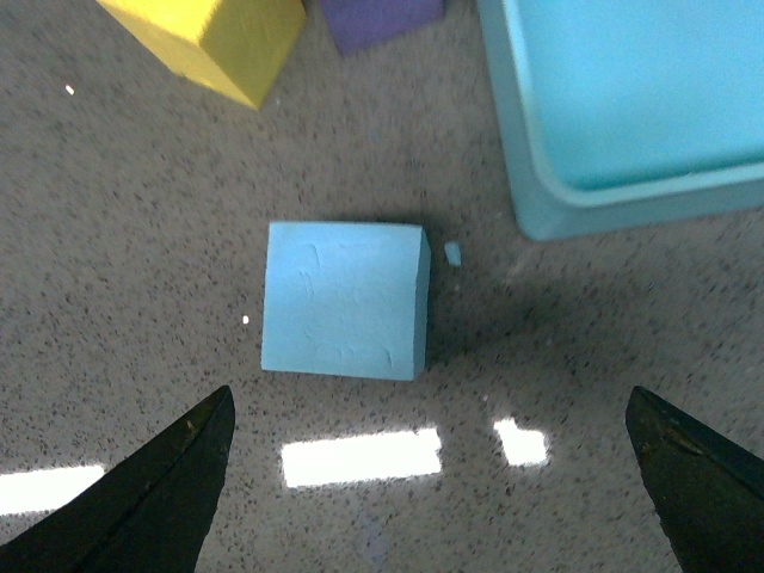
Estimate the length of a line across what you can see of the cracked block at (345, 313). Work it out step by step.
True size ≈ 5.8 cm
Edges: (342, 375), (350, 223)
Size in pixels = √((350 − 342)² + (375 − 223)²) = 152 px
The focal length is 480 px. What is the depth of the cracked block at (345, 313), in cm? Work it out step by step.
Distance = focal length × true size ÷ size in pixels = 480 × 5.8 ÷ 152 = 18.3 cm
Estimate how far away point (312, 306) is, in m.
0.183
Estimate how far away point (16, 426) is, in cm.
26.0
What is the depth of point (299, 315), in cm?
18.4
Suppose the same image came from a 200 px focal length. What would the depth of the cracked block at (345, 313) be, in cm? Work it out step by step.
Distance = focal length × true size ÷ size in pixels = 200 × 5.8 ÷ 152 = 7.6 cm
